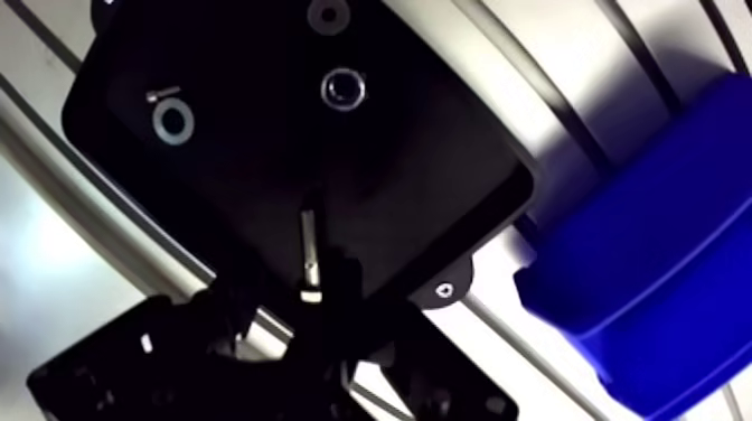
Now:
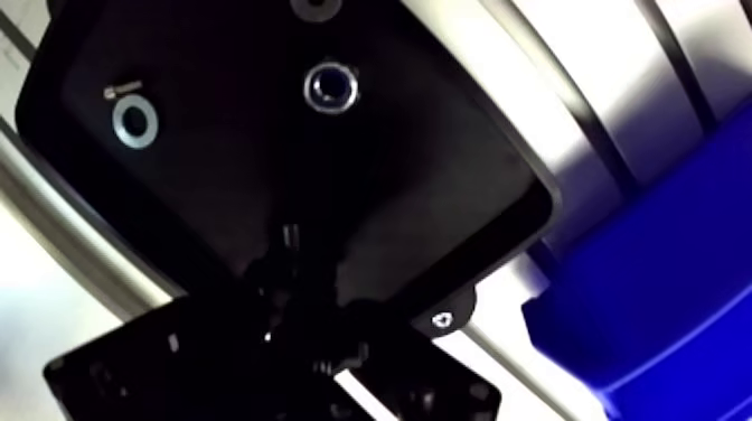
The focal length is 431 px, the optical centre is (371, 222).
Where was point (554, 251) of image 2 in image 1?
[538, 224]
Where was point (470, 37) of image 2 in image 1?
[456, 43]
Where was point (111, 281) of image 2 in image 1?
[146, 268]
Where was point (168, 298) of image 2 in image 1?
[198, 282]
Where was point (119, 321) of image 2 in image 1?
hidden
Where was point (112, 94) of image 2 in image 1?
[153, 97]
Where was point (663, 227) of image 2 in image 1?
[633, 198]
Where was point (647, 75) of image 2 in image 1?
[612, 67]
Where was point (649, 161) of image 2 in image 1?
[621, 143]
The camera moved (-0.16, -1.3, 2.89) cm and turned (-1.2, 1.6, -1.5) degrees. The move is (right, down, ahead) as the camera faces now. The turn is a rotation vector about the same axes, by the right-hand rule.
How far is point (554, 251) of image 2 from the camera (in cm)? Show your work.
In image 1: (538, 224)
Lens distortion: too large to triangulate
Depth by eye ≈ 17.8 cm
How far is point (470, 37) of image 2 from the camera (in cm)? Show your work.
In image 1: (456, 43)
Lens distortion: too large to triangulate
Depth by eye ≈ 13.8 cm
